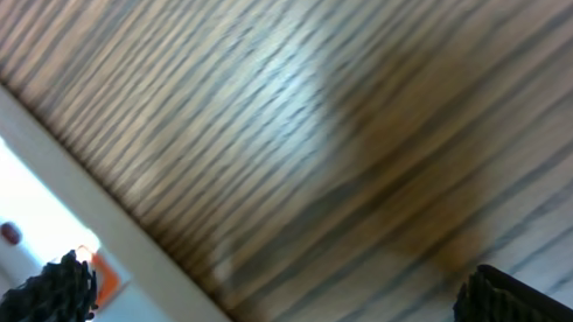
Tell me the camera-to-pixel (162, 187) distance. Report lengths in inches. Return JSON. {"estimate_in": 4.7}
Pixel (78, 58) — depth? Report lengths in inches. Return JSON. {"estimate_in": 4.7}
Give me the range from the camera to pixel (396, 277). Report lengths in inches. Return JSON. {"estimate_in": 4.3}
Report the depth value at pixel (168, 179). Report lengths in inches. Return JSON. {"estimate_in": 4.7}
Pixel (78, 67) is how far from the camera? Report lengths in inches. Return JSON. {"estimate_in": 4.7}
